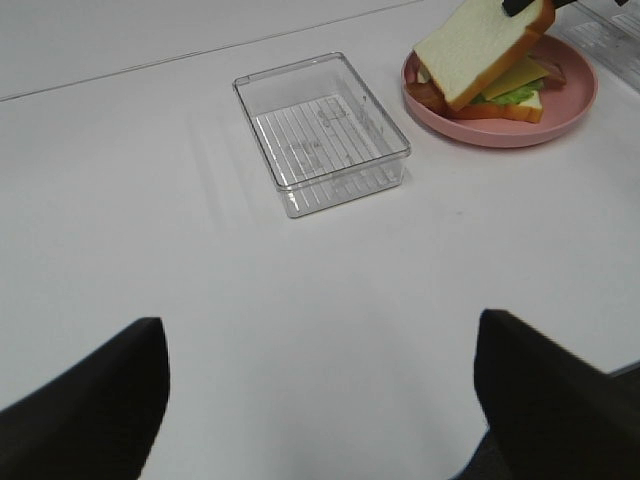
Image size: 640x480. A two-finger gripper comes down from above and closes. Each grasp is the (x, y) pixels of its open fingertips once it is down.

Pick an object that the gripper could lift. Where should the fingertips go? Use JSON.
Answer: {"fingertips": [[350, 127], [392, 112]]}

